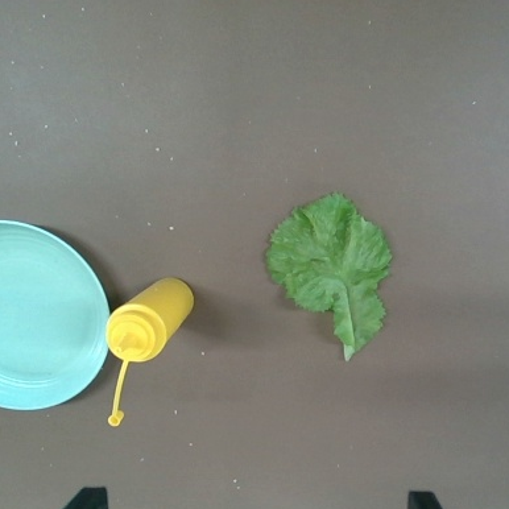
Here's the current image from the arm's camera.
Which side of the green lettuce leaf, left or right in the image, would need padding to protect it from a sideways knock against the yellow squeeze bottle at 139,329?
left
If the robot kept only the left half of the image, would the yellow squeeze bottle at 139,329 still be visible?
yes
